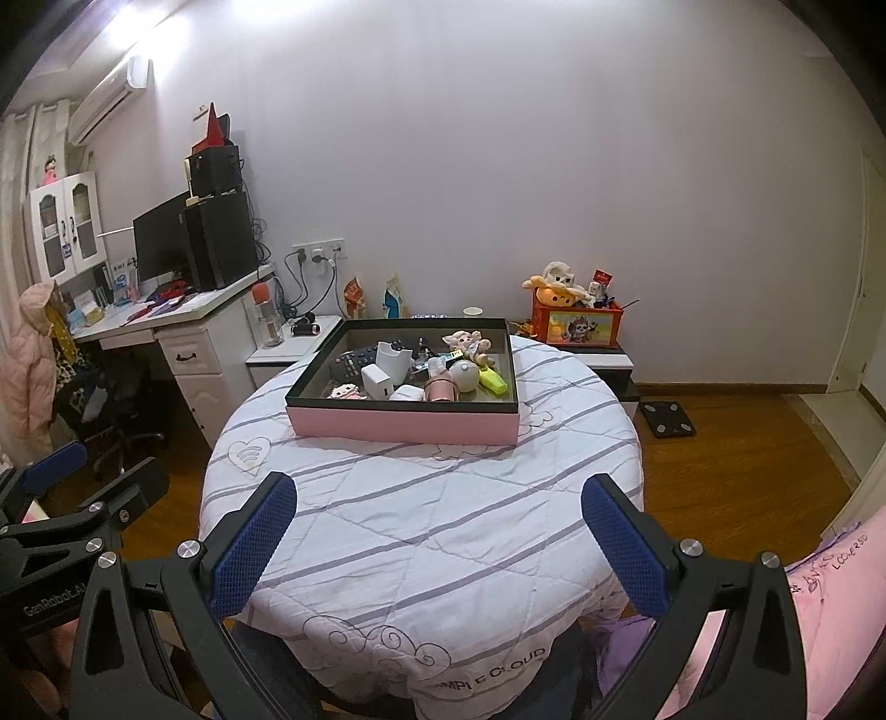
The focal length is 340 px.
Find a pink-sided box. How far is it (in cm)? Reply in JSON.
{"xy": [478, 418], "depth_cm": 37.2}
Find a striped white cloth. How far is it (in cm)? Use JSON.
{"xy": [426, 573], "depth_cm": 25.7}
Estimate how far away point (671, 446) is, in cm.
123.6
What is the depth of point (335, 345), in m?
0.54
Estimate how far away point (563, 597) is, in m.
0.23
